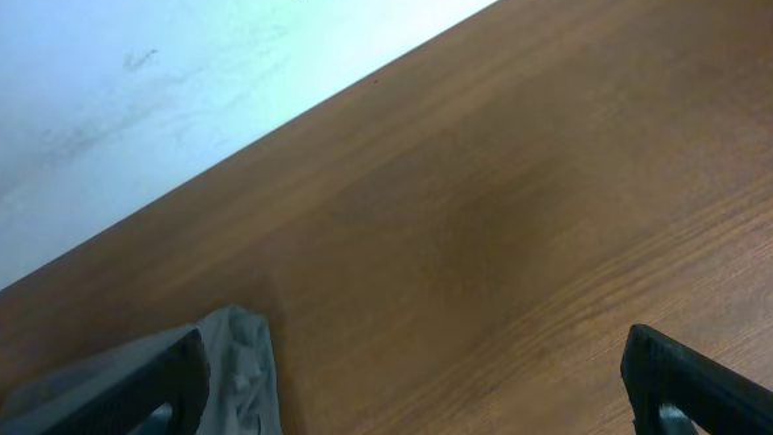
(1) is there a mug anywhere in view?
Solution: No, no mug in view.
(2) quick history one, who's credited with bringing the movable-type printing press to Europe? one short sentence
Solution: Johannes Gutenberg is credited with introducing it in the 15th century.
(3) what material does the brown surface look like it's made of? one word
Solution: Wood
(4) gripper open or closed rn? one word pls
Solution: Open
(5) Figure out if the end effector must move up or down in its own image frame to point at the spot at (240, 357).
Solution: down
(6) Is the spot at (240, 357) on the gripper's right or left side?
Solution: left
